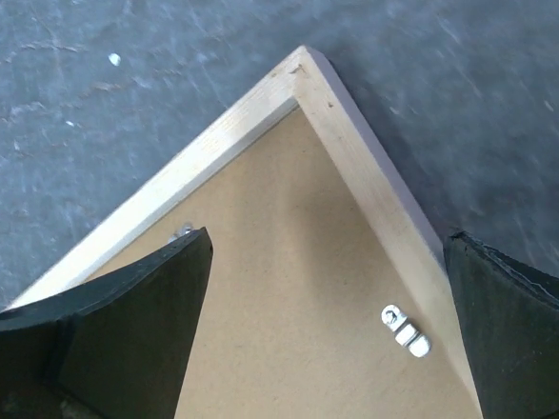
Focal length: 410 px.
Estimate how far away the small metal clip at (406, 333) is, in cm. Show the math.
True size: about 2.5 cm
Endpoints: (383, 309), (426, 354)
Apparent size = sqrt((426 - 383)^2 + (354 - 309)^2) = 62 px
Depth = focal length * true size / apparent size = 410 * 2.5 / 62 = 16.5 cm
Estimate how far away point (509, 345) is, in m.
0.10
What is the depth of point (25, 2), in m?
0.28
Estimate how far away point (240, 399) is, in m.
0.21
